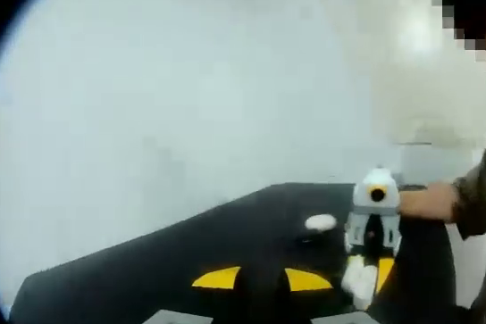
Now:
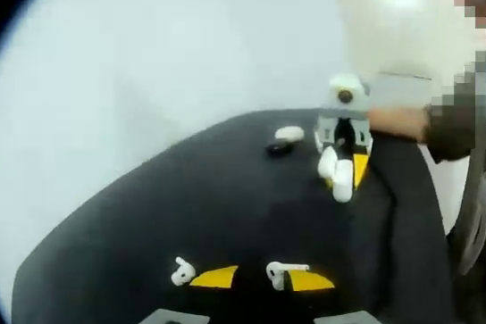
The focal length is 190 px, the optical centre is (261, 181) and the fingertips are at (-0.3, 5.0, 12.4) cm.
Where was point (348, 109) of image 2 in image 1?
[380, 206]
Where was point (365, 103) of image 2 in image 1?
[397, 198]
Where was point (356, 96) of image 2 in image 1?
[387, 193]
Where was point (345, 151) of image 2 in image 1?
[372, 254]
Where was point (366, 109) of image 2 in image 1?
[397, 204]
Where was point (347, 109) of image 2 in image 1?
[379, 206]
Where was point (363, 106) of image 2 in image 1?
[394, 202]
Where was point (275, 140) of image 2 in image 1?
[306, 230]
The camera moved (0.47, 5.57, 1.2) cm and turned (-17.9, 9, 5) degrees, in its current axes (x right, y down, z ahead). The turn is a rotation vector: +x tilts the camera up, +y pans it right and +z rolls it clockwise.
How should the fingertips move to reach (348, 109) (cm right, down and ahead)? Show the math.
Same point in image 1: (380, 206)
Lens distortion: too large to triangulate
Depth by eye: about 26.5 cm
Right of the camera: about 13.9 cm
Down from the camera: about -11.6 cm
From the fingertips = (right, down, depth) - fingertips = (13.9, -11.6, 26.5) - (-0.3, 5.0, 12.4) = (14.2, -16.6, 14.1) cm
Would closing now pinch that exact spot? no
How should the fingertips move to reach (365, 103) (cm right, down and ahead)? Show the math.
Same point in image 1: (397, 198)
Lens distortion: too large to triangulate
Depth by eye: about 24.7 cm
Right of the camera: about 16.3 cm
Down from the camera: about -12.4 cm
From the fingertips = (right, down, depth) - fingertips = (16.3, -12.4, 24.7) - (-0.3, 5.0, 12.4) = (16.6, -17.4, 12.3) cm
Would closing now pinch that exact spot? no
